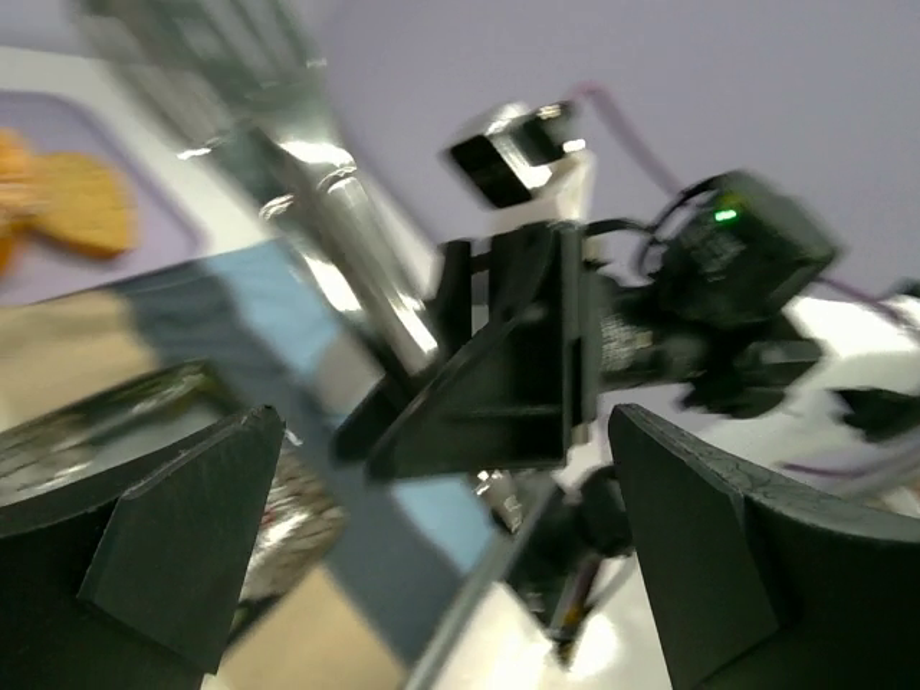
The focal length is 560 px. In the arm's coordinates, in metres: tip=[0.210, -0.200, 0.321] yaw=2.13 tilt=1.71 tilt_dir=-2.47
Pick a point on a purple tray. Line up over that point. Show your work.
Purple tray: pixel (46, 272)
Going straight down, the gripper lands: below the picture
Error right in the picture ≈ -0.178 m
Error up in the picture ≈ 0.274 m
Picture right, in the arm's axes = (cos(yaw), sin(yaw)) = (cos(2.13), sin(2.13)) = (-0.531, 0.848)
Picture up, in the arm's axes = (-sin(yaw), cos(yaw)) = (-0.848, -0.531)
Move = error right · picture right + error up · picture up = -0.178 · (-0.531, 0.848) + 0.274 · (-0.848, -0.531) = (-0.138, -0.296) m
Target = tip + move = (0.210, -0.200) + (-0.138, -0.296) = (0.072, -0.496) m
Length of the move = √((-0.138)² + (-0.296)²) = 0.327 m
Already lined up (within 0.02 m)? 0.327 ≥ 0.02, so no
